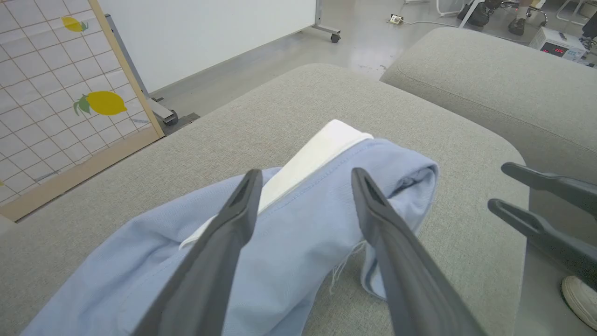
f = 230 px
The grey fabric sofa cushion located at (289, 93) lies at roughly 0.453 metres from the camera.
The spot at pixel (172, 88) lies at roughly 1.007 metres from the camera.
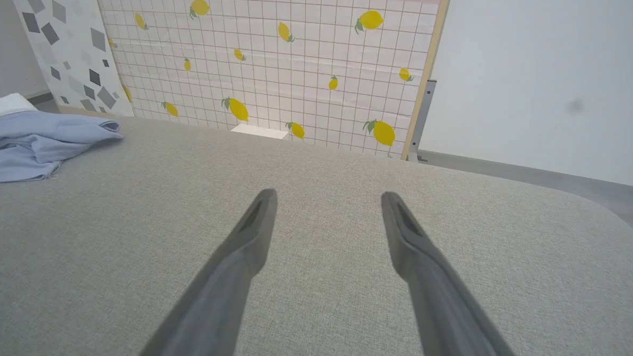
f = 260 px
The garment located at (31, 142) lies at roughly 0.388 metres from the camera.
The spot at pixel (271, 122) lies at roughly 1.073 metres from the camera.
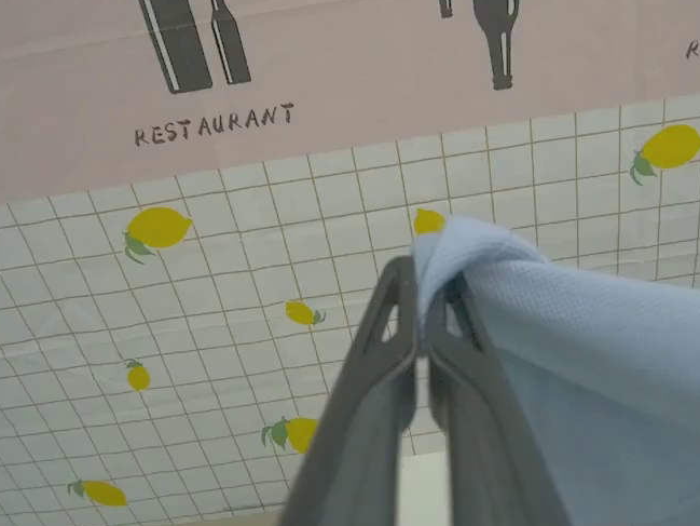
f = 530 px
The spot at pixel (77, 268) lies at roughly 0.651 metres from the camera.
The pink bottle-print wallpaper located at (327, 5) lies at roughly 0.505 metres from the camera.
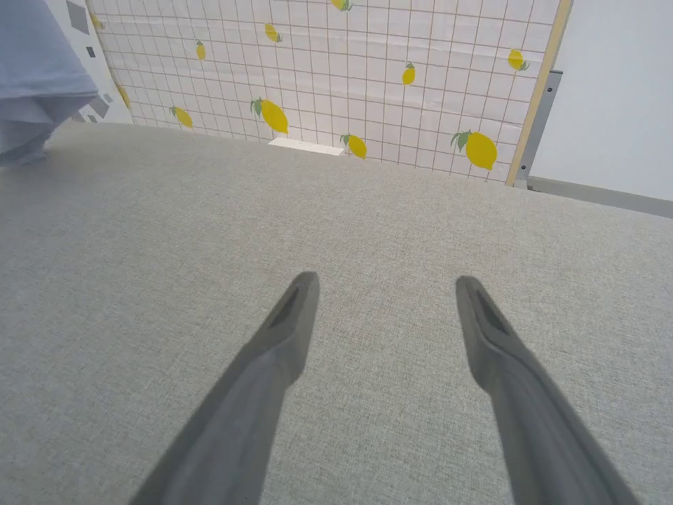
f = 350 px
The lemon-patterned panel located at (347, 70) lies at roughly 0.860 metres from the camera.
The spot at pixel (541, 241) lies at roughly 0.304 metres from the camera.
